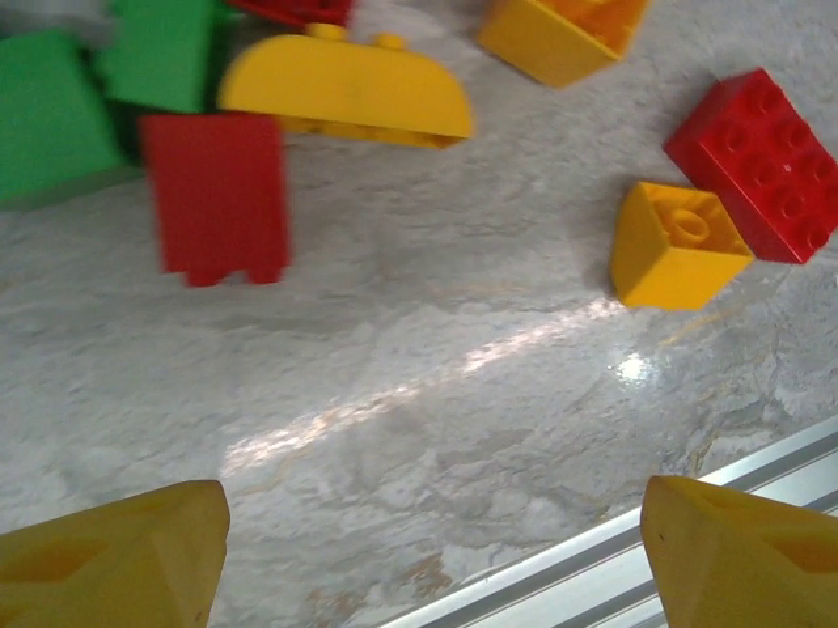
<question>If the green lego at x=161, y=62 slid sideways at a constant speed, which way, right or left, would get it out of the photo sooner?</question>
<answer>left</answer>
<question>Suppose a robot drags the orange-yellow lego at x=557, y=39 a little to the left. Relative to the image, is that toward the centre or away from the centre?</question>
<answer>toward the centre</answer>
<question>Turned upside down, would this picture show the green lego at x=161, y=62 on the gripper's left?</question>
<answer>no</answer>
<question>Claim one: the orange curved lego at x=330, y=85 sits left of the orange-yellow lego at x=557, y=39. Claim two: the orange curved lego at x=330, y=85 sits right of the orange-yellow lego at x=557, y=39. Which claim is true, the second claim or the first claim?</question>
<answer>the first claim</answer>
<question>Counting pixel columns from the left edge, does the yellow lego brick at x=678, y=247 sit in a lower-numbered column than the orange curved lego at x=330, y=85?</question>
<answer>no</answer>
